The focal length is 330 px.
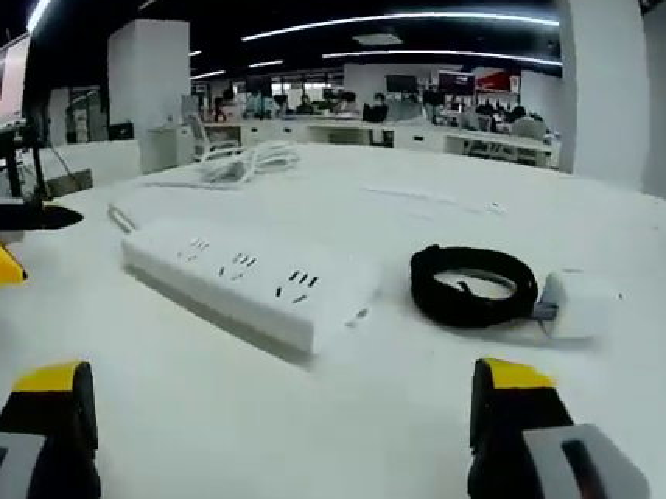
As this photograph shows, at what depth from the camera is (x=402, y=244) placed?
30.9cm

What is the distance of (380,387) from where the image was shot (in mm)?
146

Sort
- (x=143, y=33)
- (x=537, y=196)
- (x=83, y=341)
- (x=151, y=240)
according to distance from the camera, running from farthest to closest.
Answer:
1. (x=143, y=33)
2. (x=537, y=196)
3. (x=151, y=240)
4. (x=83, y=341)

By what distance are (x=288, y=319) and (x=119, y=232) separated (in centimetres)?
29.3

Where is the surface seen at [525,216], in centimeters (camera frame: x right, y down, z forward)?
(26.8, -3.9, 39.7)

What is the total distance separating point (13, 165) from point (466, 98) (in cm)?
510.4

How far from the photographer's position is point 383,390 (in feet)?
0.47

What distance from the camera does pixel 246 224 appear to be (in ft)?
1.18

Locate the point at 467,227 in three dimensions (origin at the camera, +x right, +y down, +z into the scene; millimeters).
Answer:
(156, -22, 355)

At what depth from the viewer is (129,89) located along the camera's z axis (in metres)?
3.51

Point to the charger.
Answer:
[581,302]

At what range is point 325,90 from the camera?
464.2cm

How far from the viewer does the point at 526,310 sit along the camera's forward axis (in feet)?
0.57

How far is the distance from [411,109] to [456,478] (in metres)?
3.55

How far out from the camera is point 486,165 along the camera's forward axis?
0.80 meters

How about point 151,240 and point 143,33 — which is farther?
point 143,33

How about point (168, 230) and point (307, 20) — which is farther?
point (307, 20)

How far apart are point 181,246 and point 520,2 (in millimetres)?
4472
